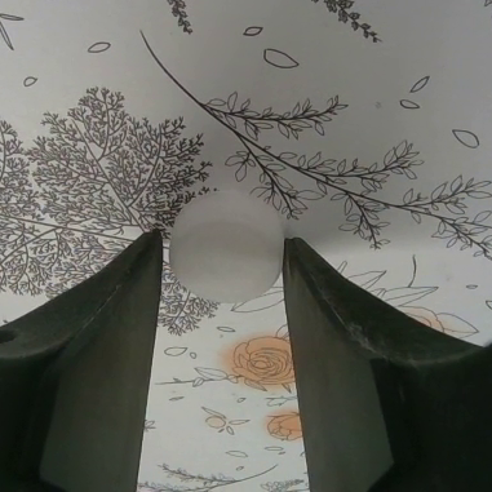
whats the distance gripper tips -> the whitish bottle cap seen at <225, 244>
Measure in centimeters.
1.1 cm
